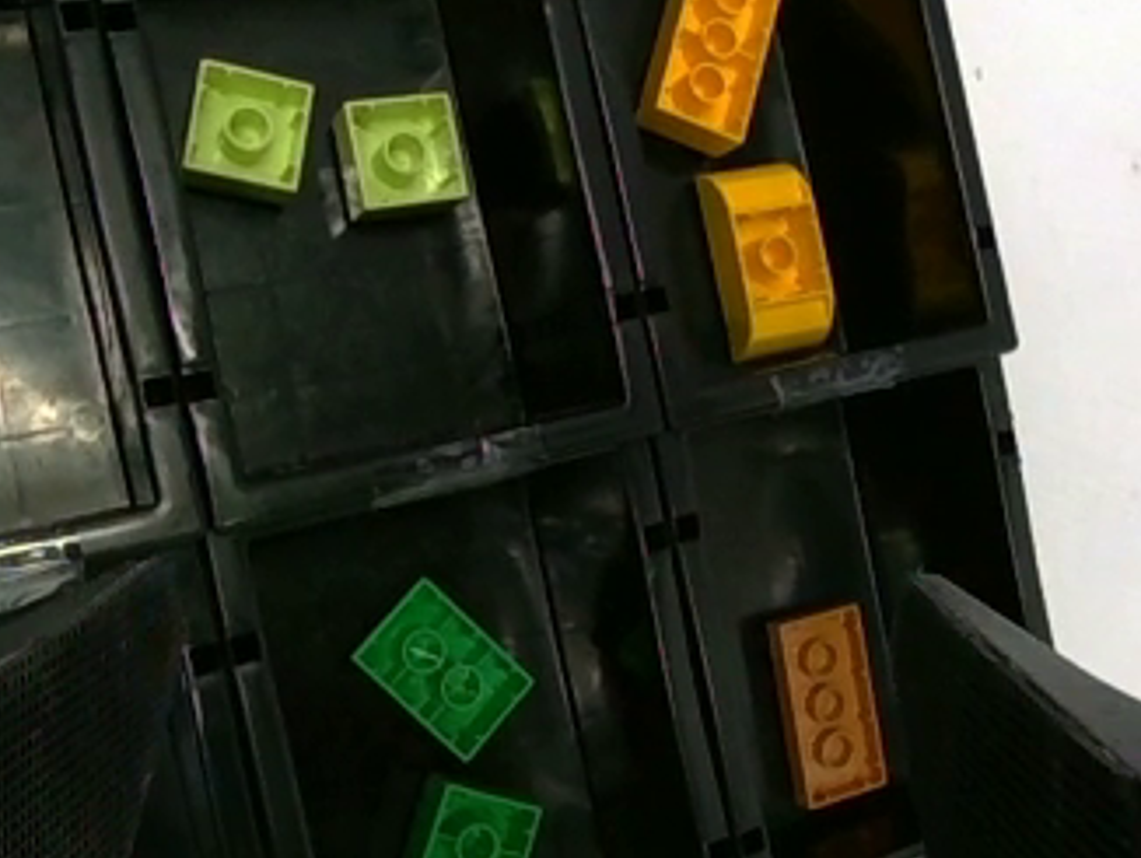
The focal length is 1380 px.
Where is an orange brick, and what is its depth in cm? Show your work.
Pixel: (834, 730)
Opposite edges: (813, 615), (844, 801)
Apparent size = √((844 − 813)² + (801 − 615)²) = 189 px
Actual size ≈ 6.3 cm
Depth = focal length × actual size ÷ apparent size = 1380 × 6.3 ÷ 189 = 46.0 cm
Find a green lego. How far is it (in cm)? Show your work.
Pixel: (428, 653)
Opposite edges: (389, 618), (499, 720)
Apparent size = √((499 − 389)² + (720 − 618)²) = 150 px
Actual size ≈ 4.5 cm
Depth = focal length × actual size ÷ apparent size = 1380 × 4.5 ÷ 150 = 41.4 cm
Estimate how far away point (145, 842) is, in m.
0.381
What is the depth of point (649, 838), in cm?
41.0
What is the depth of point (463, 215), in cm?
43.0
